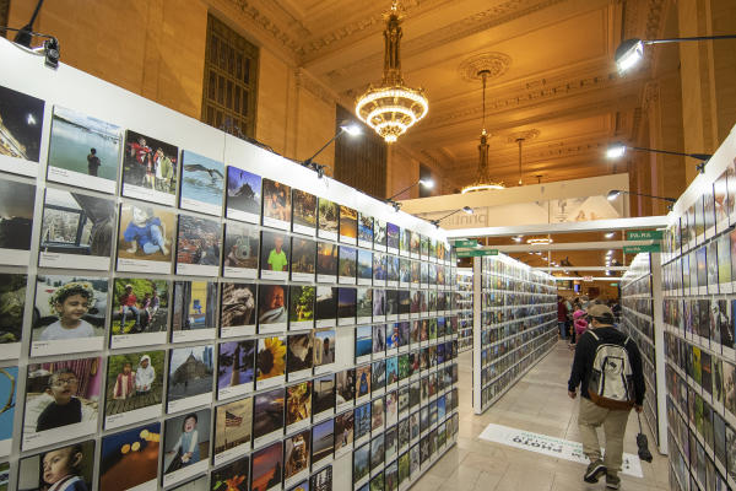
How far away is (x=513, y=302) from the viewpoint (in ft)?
31.2

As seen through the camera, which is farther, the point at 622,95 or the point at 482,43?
the point at 622,95

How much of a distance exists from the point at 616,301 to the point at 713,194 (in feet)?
53.0

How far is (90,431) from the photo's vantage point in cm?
158

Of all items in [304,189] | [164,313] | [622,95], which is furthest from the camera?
[622,95]

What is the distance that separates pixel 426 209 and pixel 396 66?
299 centimetres

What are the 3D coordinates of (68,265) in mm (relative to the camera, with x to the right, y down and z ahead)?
(-1175, 80, 1523)

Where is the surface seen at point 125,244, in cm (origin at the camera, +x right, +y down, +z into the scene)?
(-106, 0, 172)

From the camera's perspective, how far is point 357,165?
11.6 m

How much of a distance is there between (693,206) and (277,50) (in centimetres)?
822

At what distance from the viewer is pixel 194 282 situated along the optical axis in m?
2.02

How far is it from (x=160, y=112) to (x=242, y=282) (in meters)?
0.96

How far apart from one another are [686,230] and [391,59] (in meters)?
4.58

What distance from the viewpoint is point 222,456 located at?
214 cm

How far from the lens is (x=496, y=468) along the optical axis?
15.9 feet

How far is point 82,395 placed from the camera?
1.55 m

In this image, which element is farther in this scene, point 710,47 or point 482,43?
point 482,43

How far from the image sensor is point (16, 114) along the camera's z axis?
144cm

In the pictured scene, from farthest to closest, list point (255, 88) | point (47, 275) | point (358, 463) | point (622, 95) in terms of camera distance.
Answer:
point (622, 95) → point (255, 88) → point (358, 463) → point (47, 275)

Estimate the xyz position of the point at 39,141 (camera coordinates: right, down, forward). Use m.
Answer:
(-1.26, -0.39, 1.50)

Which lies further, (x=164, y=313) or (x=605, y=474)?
(x=605, y=474)

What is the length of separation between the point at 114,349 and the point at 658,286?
666cm

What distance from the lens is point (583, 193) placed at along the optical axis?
6876 mm
